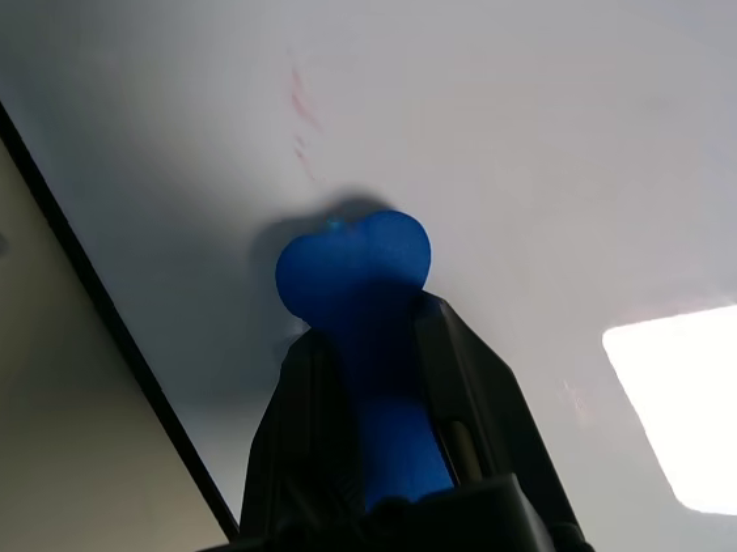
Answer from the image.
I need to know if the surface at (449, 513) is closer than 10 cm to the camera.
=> Yes
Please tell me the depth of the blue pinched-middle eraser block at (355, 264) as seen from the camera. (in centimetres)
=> Approx. 13.2 cm
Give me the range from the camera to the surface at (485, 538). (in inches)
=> Approx. 2.5 in
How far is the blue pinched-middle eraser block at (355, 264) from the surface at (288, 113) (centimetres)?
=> Approx. 4.6 cm
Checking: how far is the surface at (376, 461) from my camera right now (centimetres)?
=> Approx. 13.2 cm
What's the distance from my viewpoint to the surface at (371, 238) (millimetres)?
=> Approx. 135 mm
